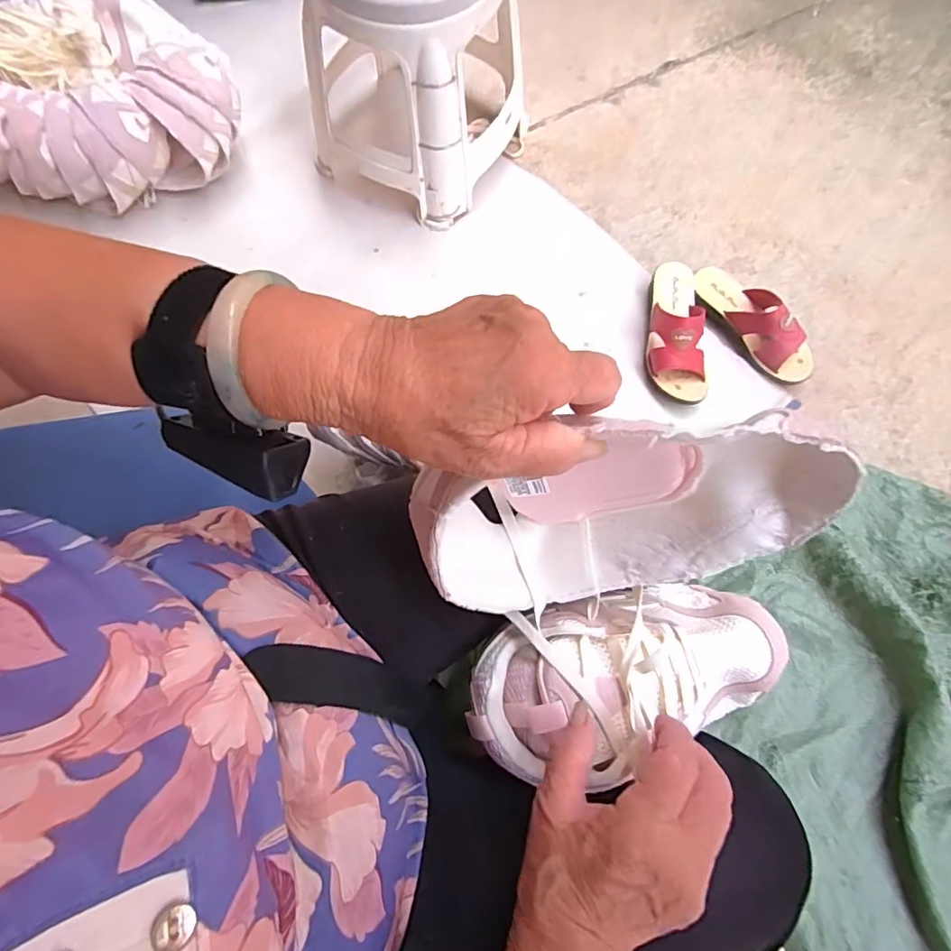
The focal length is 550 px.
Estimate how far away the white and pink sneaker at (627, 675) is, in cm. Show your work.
Edges: (466, 722), (788, 648)
True span parallel to the image plane ≈ 21.4 cm
Span in the image = √((788 - 466)² + (722 - 648)²) = 330 px
Distance from the camera = focal length · true span / span in the image = 550 · 21.4 / 330 = 35.7 cm
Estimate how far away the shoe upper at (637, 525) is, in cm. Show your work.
Edges: (419, 545), (861, 462)
True span parallel to the image plane ≈ 23.9 cm
Span in the image = √((861 - 419)² + (545 - 462)²) = 450 px
Distance from the camera = focal length · true span / span in the image = 550 · 23.9 / 450 = 29.2 cm
